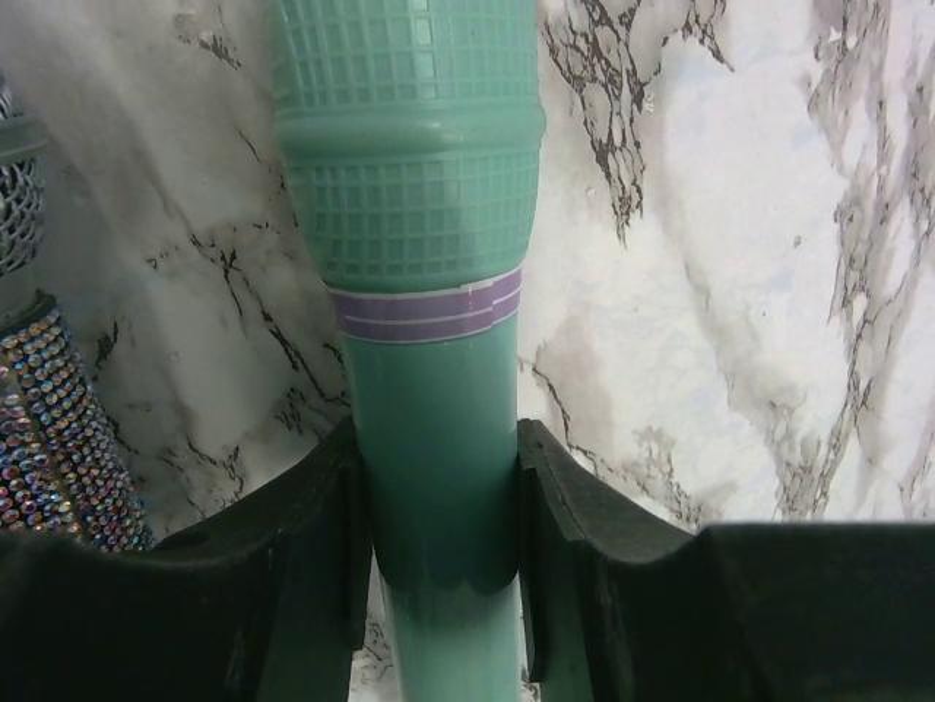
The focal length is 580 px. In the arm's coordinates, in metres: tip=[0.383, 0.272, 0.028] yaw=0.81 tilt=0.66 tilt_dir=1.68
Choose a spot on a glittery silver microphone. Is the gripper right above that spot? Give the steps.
Glittery silver microphone: at (66, 483)
Where the gripper would land: (426, 408)
Error right in the picture ≈ -0.078 m
Error up in the picture ≈ 0.021 m, after correcting for the viewing angle (in raw pixels, the point is below the landing spot)
Picture right, in the arm's axes = (cos(yaw), sin(yaw)) = (cos(0.81), sin(0.81)) = (0.689, 0.724)
Picture up, in the arm's axes = (-sin(yaw), cos(yaw)) = (-0.724, 0.689)
Move = error right * picture right + error up * picture up = -0.078 * (0.689, 0.724) + 0.021 * (-0.724, 0.689) = (-0.069, -0.042) m
New position = tip + move = (0.383, 0.272) + (-0.069, -0.042) = (0.314, 0.230) m
Distance to move = sqrt((-0.069)^2 + (-0.042)^2) = 0.081 m
Lined up (within 0.02 m)? 0.081 >= 0.02, so no
